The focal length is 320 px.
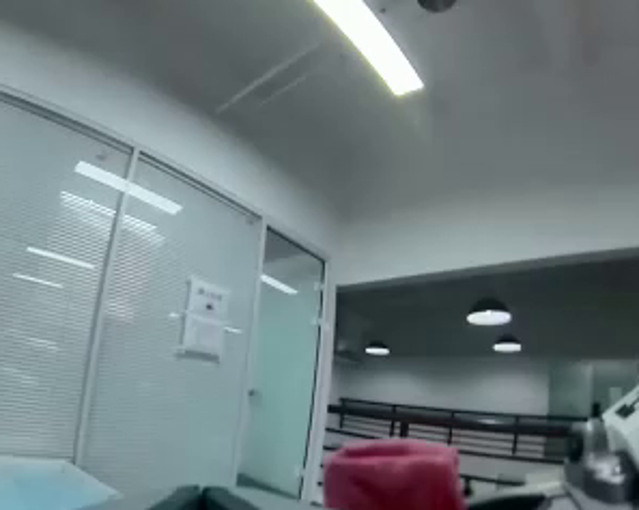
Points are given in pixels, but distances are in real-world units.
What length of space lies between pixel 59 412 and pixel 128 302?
74.3cm

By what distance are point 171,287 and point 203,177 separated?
0.882 m

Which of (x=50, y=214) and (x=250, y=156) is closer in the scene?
(x=50, y=214)

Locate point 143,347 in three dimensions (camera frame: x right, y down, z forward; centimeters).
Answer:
(-100.4, 52.7, 163.7)

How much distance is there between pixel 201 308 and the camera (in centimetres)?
207.3

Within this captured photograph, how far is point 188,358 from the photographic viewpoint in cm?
190.0

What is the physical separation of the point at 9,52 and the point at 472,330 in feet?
20.600

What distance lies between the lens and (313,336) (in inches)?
128.91

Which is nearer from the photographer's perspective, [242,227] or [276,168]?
[242,227]

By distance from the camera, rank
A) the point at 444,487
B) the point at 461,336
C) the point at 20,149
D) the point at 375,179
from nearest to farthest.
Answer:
the point at 444,487 → the point at 20,149 → the point at 375,179 → the point at 461,336

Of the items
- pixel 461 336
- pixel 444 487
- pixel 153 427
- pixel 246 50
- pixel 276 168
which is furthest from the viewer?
pixel 461 336

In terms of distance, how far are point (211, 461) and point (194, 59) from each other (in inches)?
126.18

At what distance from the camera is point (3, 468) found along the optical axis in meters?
0.682

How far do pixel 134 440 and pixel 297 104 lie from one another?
328.5 cm

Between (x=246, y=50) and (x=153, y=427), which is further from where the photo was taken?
(x=246, y=50)

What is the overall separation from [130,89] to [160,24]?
693 mm

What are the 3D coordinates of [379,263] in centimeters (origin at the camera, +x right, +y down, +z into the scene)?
(61.2, 8.1, 350.6)

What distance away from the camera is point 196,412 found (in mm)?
1864

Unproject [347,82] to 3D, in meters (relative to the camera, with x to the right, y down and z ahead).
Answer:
(0.325, -1.579, 3.073)

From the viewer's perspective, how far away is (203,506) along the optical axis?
81mm

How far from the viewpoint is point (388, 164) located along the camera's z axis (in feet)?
12.896

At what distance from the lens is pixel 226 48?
248.2 centimetres

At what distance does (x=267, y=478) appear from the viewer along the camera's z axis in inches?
95.75
